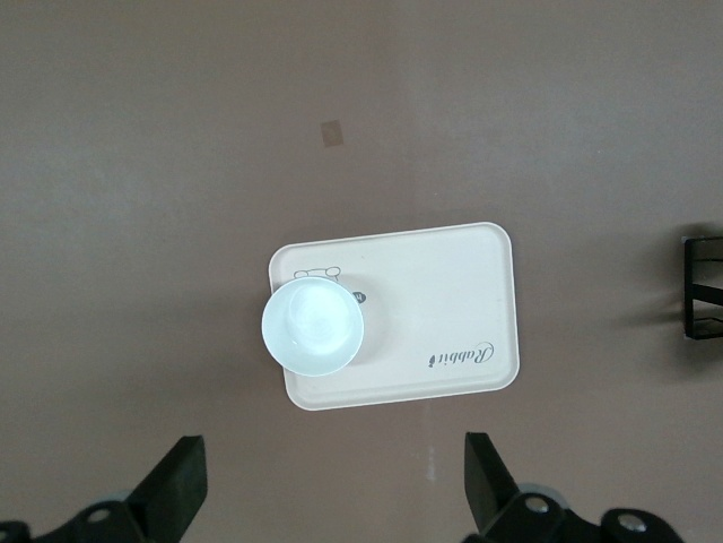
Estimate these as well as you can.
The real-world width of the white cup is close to 11.9 centimeters.
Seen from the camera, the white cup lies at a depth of 55.4 centimeters.
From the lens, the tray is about 56.2 centimeters away.
